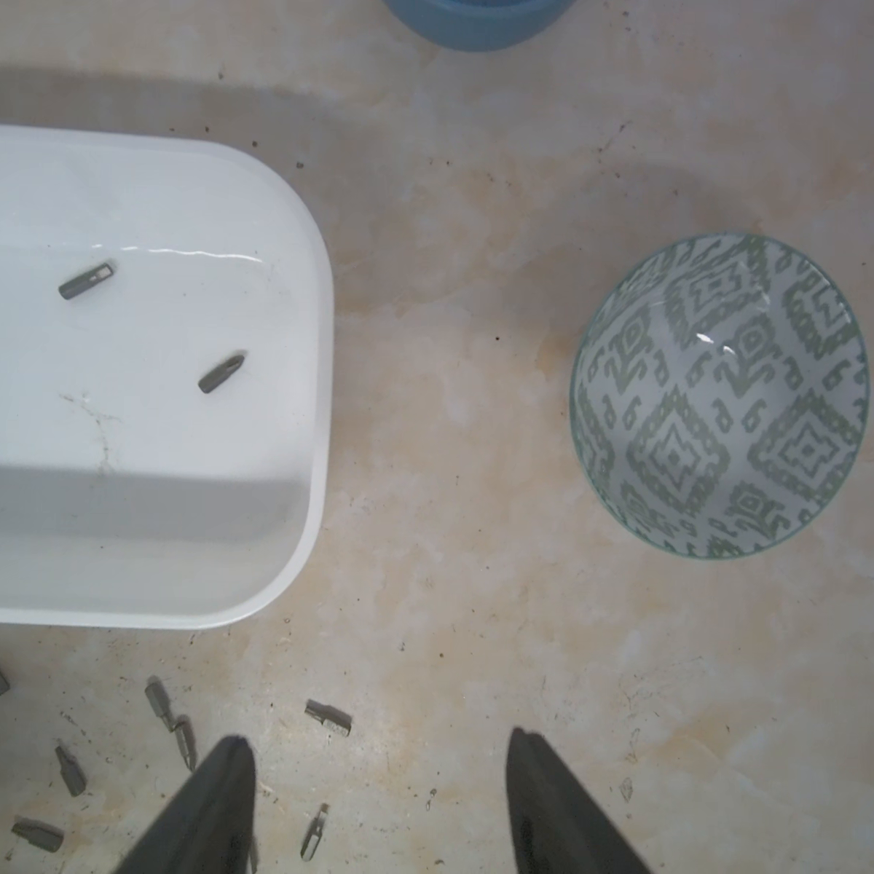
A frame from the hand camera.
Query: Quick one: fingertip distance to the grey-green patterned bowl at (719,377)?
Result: 22.6 centimeters
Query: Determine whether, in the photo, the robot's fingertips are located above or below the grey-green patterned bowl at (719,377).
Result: below
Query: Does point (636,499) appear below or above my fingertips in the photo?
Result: above
